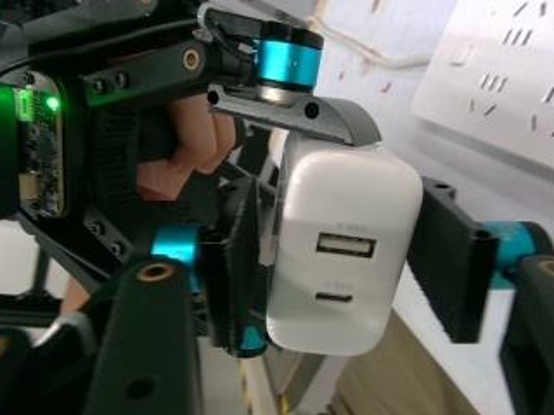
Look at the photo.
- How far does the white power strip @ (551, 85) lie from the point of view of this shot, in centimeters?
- 17.0 centimeters
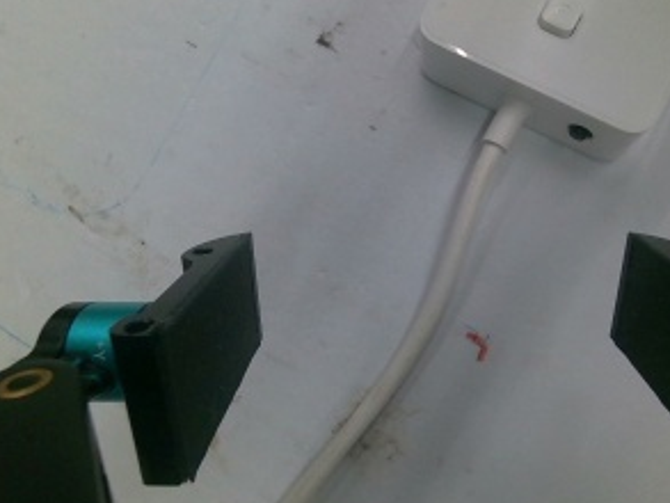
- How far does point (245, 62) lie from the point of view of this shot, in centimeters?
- 21.4 centimeters
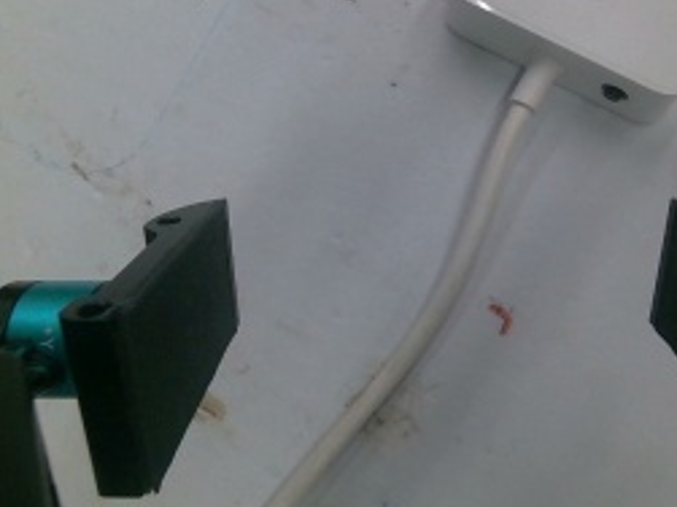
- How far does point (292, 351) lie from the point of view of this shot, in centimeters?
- 21.6 centimeters
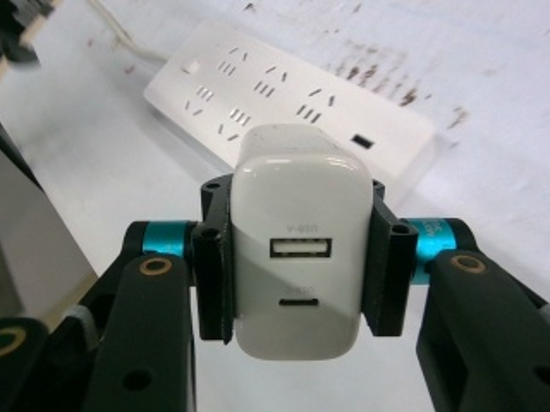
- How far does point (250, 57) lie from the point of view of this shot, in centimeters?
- 26.8 centimeters
